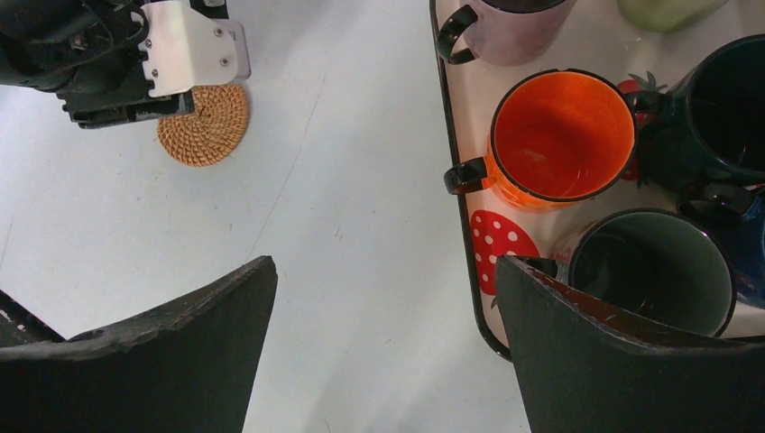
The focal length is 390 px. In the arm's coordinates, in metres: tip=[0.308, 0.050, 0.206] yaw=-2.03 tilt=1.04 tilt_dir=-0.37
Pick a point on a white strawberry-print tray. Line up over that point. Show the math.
White strawberry-print tray: pixel (502, 245)
Where the gripper would land: (418, 269)
Gap right in the picture ≈ 0.070 m
Gap up in the picture ≈ 0.019 m
Picture right, in the arm's axes = (cos(yaw), sin(yaw)) = (cos(-2.03), sin(-2.03)) = (-0.443, -0.896)
Picture up, in the arm's axes = (-sin(yaw), cos(yaw)) = (0.896, -0.443)
Move = gap right * picture right + gap up * picture up = 0.070 * (-0.443, -0.896) + 0.019 * (0.896, -0.443) = (-0.014, -0.071) m
Target = tip + move = (0.308, 0.050) + (-0.014, -0.071) = (0.294, -0.021) m
Length of the move = sqrt((-0.014)^2 + (-0.071)^2) = 0.072 m
Lined up before moving (within 0.02 m)? 0.072 >= 0.02, so no
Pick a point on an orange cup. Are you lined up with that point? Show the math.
Orange cup: pixel (561, 135)
Where the gripper would land: (418, 269)
Gap right in the picture ≈ 0.119 m
Gap up in the picture ≈ 0.107 m
Picture right, in the arm's axes = (cos(yaw), sin(yaw)) = (cos(-2.03), sin(-2.03)) = (-0.443, -0.896)
Picture up, in the arm's axes = (-sin(yaw), cos(yaw)) = (0.896, -0.443)
Move = gap right * picture right + gap up * picture up = 0.119 * (-0.443, -0.896) + 0.107 * (0.896, -0.443) = (0.043, -0.154) m
Target = tip + move = (0.308, 0.050) + (0.043, -0.154) = (0.351, -0.104) m
Length of the move = sqrt(0.043^2 + (-0.154)^2) = 0.160 m
Lined up (within 0.02 m)? 0.160 >= 0.02, so no
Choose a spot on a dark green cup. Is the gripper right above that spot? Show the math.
Dark green cup: pixel (653, 265)
Where the gripper would land: (418, 269)
Gap right in the picture ≈ 0.180 m
Gap up in the picture ≈ 0.001 m
Picture right, in the arm's axes = (cos(yaw), sin(yaw)) = (cos(-2.03), sin(-2.03)) = (-0.443, -0.896)
Picture up, in the arm's axes = (-sin(yaw), cos(yaw)) = (0.896, -0.443)
Move = gap right * picture right + gap up * picture up = 0.180 * (-0.443, -0.896) + 0.001 * (0.896, -0.443) = (-0.079, -0.162) m
Target = tip + move = (0.308, 0.050) + (-0.079, -0.162) = (0.229, -0.112) m
Length of the move = sqrt((-0.079)^2 + (-0.162)^2) = 0.180 m
Lined up (within 0.02 m)? 0.180 >= 0.02, so no
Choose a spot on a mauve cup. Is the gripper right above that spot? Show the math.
Mauve cup: pixel (510, 27)
Where the gripper would land: (418, 269)
Gap right in the picture ≈ 0.072 m
Gap up in the picture ≈ 0.168 m
Picture right, in the arm's axes = (cos(yaw), sin(yaw)) = (cos(-2.03), sin(-2.03)) = (-0.443, -0.896)
Picture up, in the arm's axes = (-sin(yaw), cos(yaw)) = (0.896, -0.443)
Move = gap right * picture right + gap up * picture up = 0.072 * (-0.443, -0.896) + 0.168 * (0.896, -0.443) = (0.119, -0.139) m
Target = tip + move = (0.308, 0.050) + (0.119, -0.139) = (0.427, -0.089) m
Length of the move = sqrt(0.119^2 + (-0.139)^2) = 0.183 m
Lined up (within 0.02 m)? 0.183 >= 0.02, so no
